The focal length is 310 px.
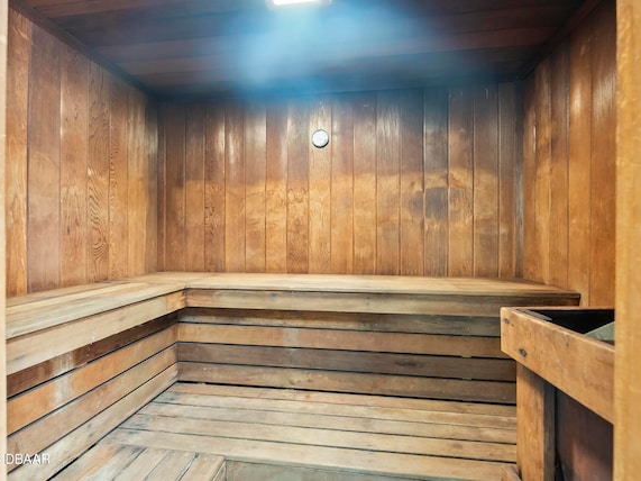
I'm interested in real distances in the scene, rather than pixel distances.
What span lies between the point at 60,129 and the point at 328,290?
1540mm

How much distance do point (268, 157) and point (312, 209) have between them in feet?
1.60

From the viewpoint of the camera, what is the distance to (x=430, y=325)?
1.68 meters

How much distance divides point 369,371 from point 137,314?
121 centimetres

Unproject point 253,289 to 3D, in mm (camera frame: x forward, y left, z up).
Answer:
(1688, 365, -263)

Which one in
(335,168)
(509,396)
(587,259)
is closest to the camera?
(587,259)

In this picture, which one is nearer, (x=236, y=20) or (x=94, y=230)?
(x=236, y=20)

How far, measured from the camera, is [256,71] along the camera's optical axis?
189cm

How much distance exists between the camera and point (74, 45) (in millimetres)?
1582

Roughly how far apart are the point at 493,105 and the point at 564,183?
745 millimetres

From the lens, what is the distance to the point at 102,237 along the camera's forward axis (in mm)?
1809

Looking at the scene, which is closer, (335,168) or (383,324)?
(383,324)

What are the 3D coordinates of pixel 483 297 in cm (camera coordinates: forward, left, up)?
(152, -78, -27)

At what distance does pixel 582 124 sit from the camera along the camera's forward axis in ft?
4.66

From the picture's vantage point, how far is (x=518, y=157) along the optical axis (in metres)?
1.98

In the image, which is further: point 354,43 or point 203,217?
point 203,217

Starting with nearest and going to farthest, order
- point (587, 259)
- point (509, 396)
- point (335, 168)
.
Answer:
point (587, 259)
point (509, 396)
point (335, 168)

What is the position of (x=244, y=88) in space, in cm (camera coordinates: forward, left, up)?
(209, 51, 102)

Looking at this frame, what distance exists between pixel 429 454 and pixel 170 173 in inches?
90.6

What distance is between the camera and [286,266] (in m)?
2.21

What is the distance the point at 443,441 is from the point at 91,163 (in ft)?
7.27

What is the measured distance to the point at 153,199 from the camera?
2.25 metres

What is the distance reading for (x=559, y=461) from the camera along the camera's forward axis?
33.5 inches
